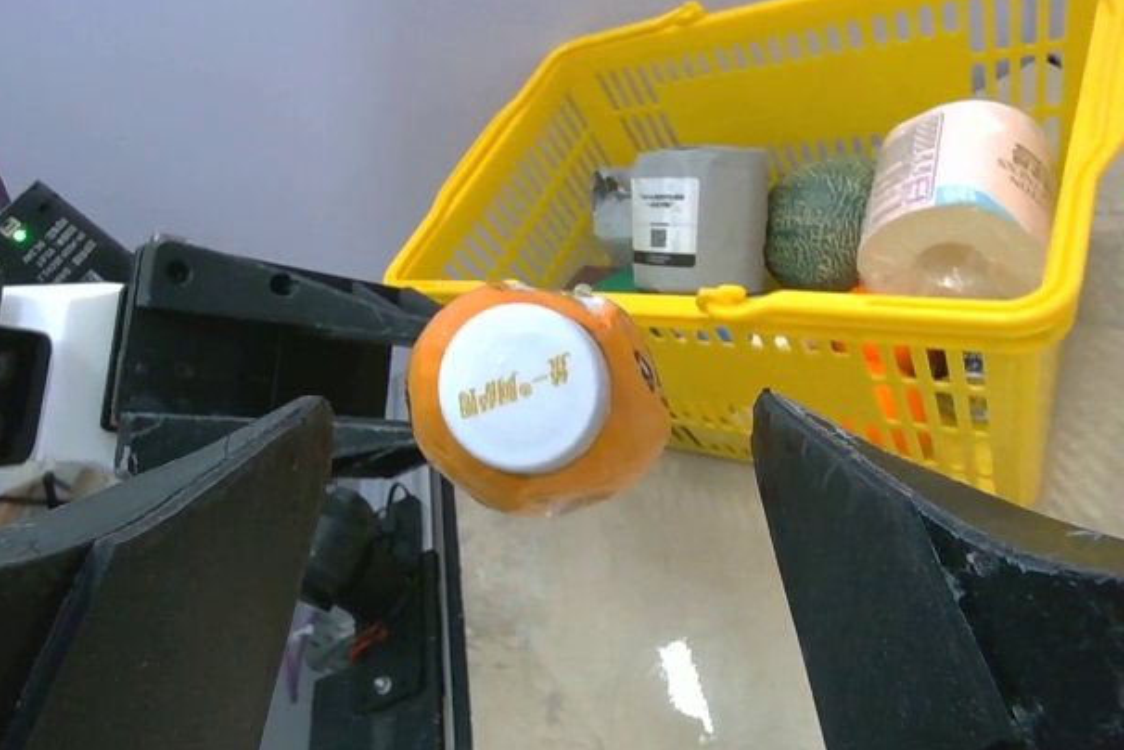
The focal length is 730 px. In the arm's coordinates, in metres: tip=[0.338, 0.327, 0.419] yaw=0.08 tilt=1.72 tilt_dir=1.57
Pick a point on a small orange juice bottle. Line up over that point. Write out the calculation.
Small orange juice bottle: at (536, 401)
Going straight down, the gripper lands at: (538, 409)
Offset right in the picture: about 0.002 m
Offset up in the picture: about -0.001 m
Picture right, in the arm's axes = (cos(yaw), sin(yaw)) = (cos(0.08), sin(0.08)) = (0.997, 0.080)
Picture up, in the arm's axes = (-sin(yaw), cos(yaw)) = (-0.080, 0.997)
Move = offset right * picture right + offset up * picture up = 0.002 * (0.997, 0.080) + (-0.001) * (-0.080, 0.997) = (0.002, -0.001) m
Goal = tip + move = (0.338, 0.327) + (0.002, -0.001) = (0.340, 0.326) m
Length of the move = sqrt(0.002^2 + (-0.001)^2) = 0.002 m
Already lined up (within 0.02 m)? 0.002 < 0.02, so yes
